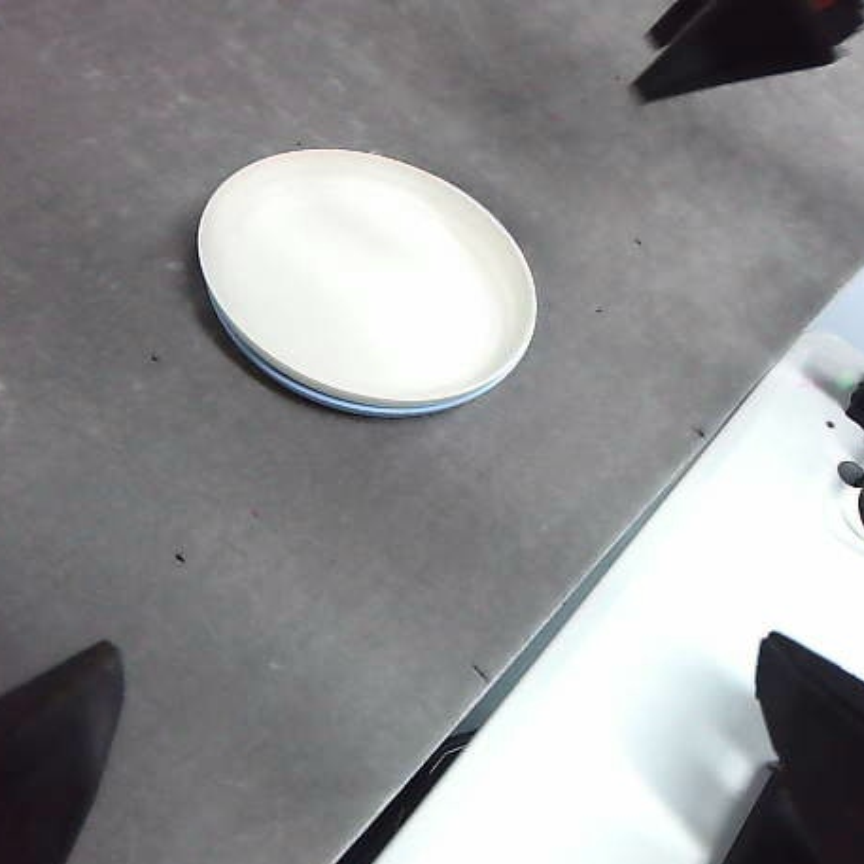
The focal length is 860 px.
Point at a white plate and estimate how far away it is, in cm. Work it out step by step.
Position in the image: (363, 275)
Endpoints: (203, 218), (527, 340)
Apparent size = sqrt((527 - 203)^2 + (340 - 218)^2) = 346 px
True size ≈ 20.1 cm
Depth = focal length * true size / apparent size = 860 * 20.1 / 346 = 50.0 cm
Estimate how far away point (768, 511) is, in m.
0.519
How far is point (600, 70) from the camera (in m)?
0.720
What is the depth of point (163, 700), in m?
0.390
